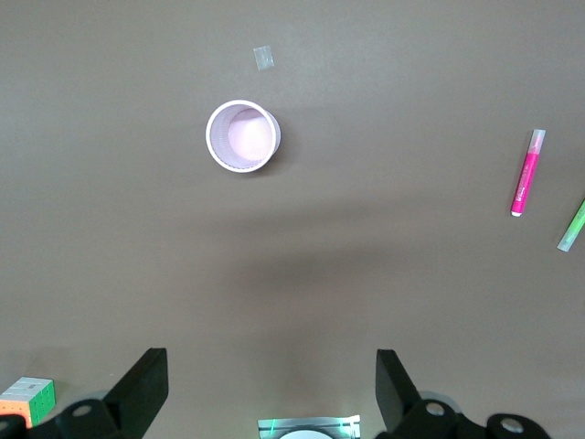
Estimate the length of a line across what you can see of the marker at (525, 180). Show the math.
Real span ≈ 13.1 cm
Endpoints: (515, 216), (540, 130)
Apparent span = √((540 - 515)² + (216 - 130)²) = 90 px
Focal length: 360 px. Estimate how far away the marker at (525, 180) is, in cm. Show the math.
Depth = focal length × real span / apparent span = 360 × 13.1 / 90 = 52.4 cm
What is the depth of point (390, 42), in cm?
49.9
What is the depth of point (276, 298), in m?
0.606
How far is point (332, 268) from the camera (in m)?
0.587
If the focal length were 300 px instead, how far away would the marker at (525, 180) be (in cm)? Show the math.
Depth = focal length × real span / apparent span = 300 × 13.1 / 90 = 43.7 cm
